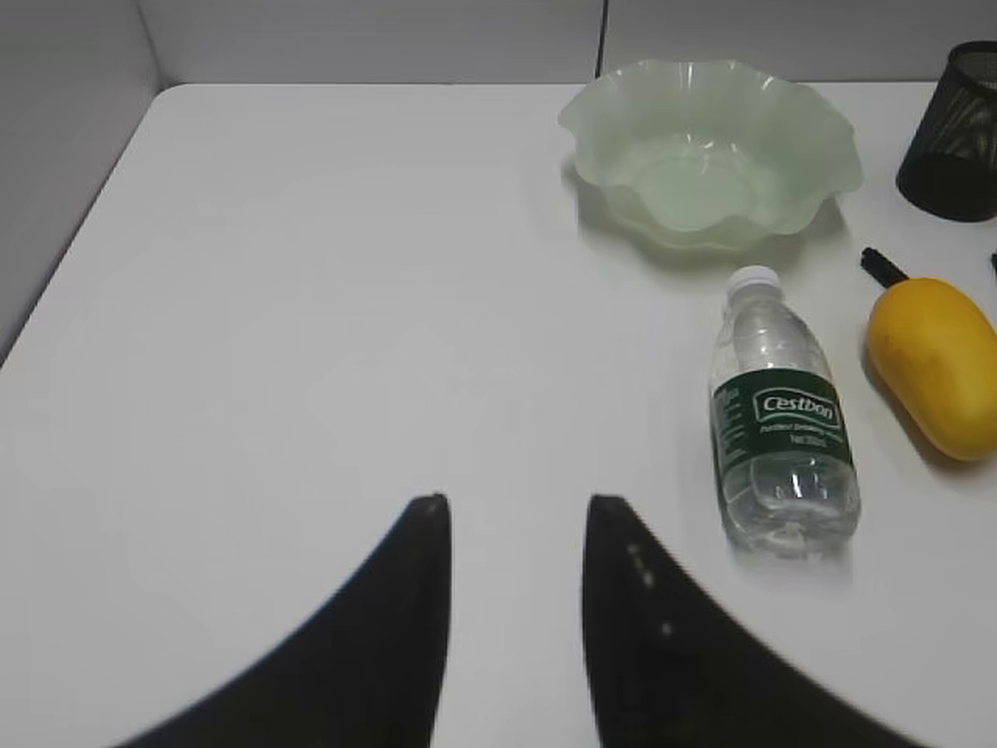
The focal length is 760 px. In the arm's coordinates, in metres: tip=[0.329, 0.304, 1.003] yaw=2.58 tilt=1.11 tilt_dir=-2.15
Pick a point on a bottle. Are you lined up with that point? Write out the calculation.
Bottle: pixel (782, 423)
Where the gripper would land if it went straight down: below the picture
Error right in the picture ≈ 0.142 m
Error up in the picture ≈ 0.170 m
Picture right, in the arm's axes = (cos(yaw), sin(yaw)) = (cos(2.58), sin(2.58)) = (-0.846, 0.533)
Picture up, in the arm's axes = (-sin(yaw), cos(yaw)) = (-0.533, -0.846)
Move = error right × picture right + error up × picture up = 0.142 × (-0.846, 0.533) + 0.170 × (-0.533, -0.846) = (-0.211, -0.068) m
New position = tip + move = (0.329, 0.304) + (-0.211, -0.068) = (0.118, 0.236) m
Length of the move = √((-0.211)² + (-0.068)²) = 0.222 m
Lined up (within 0.02 m)? 0.222 ≥ 0.02, so no
